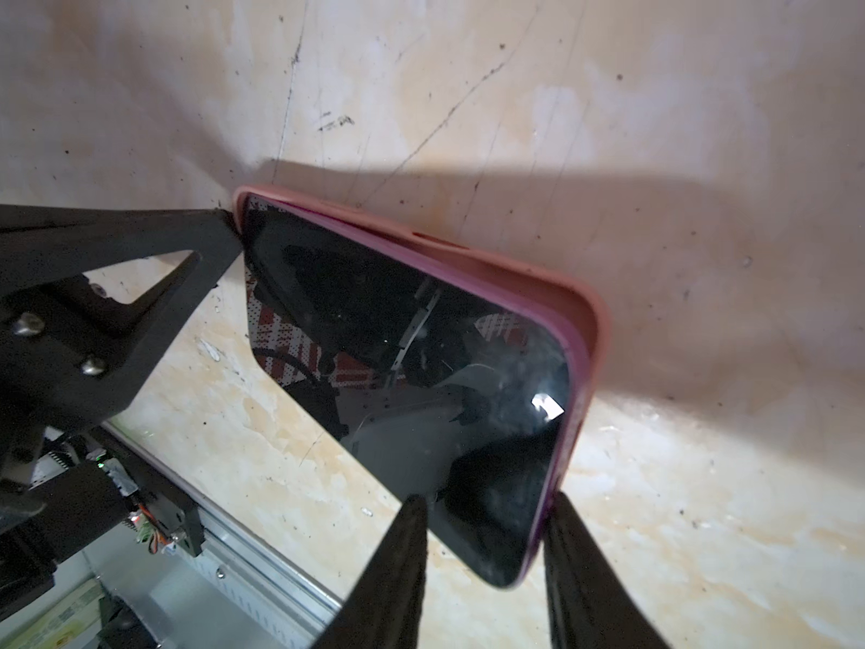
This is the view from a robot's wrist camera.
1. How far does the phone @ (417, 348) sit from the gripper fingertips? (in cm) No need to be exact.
approximately 5 cm
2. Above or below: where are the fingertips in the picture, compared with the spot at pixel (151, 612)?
above
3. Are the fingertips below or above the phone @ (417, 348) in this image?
below
